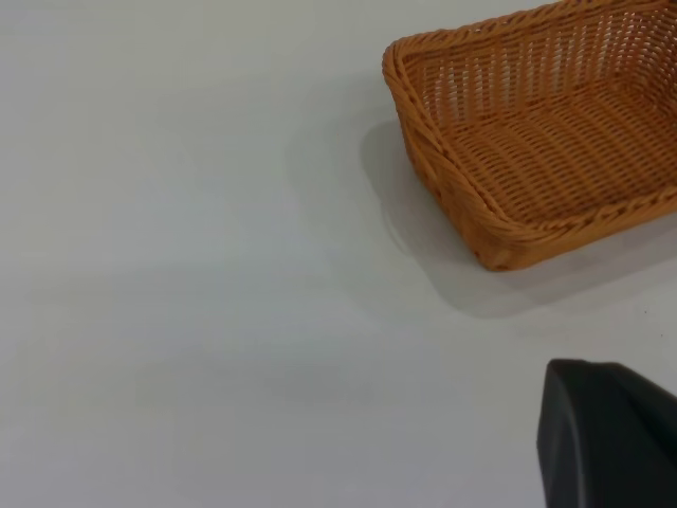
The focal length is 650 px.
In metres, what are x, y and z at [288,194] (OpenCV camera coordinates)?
(-0.044, -0.052, 0.494)

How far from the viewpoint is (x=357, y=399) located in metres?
0.41

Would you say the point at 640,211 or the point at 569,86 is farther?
the point at 569,86

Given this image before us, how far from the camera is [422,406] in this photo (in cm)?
40.8

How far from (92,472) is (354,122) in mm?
327

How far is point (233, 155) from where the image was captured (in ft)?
1.68

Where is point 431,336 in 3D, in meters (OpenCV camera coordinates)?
(0.058, 0.050, 0.436)

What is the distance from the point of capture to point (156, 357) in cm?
41.5

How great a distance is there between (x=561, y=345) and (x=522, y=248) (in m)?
0.09

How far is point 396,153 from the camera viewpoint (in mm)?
524

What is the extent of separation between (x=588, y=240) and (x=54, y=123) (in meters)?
0.41

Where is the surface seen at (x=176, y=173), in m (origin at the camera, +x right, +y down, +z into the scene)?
(-0.130, -0.068, 0.499)

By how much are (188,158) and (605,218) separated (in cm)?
30.6

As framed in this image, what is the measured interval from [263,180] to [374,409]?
0.20 meters

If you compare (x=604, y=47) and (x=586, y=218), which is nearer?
(x=586, y=218)

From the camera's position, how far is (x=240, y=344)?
0.42 metres

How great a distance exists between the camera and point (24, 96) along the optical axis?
0.53m

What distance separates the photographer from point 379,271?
461 millimetres

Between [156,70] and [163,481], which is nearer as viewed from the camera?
[163,481]

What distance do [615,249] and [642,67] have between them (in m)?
0.19

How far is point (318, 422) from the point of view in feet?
1.31
